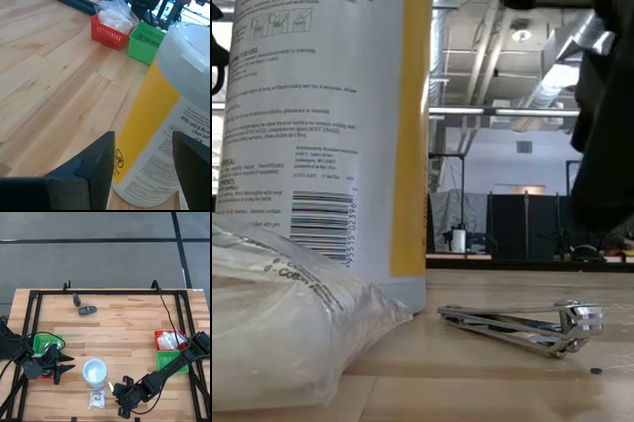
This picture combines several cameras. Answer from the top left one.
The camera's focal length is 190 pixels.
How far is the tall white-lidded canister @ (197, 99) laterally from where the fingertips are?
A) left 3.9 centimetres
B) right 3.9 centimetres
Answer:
B
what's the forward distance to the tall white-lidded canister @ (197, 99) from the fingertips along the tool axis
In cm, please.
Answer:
3.2 centimetres
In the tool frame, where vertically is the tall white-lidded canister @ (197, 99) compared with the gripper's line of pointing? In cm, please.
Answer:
up 1.4 centimetres
